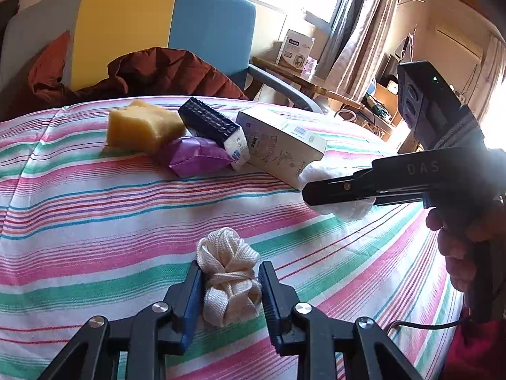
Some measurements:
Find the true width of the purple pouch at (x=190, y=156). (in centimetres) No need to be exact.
3 centimetres wide.
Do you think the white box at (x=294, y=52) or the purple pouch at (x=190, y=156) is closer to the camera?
Closer: the purple pouch
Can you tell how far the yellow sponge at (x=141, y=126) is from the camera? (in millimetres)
About 172 millimetres from the camera.
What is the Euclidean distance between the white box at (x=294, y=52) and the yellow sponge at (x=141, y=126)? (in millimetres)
Roughly 1130 millimetres.
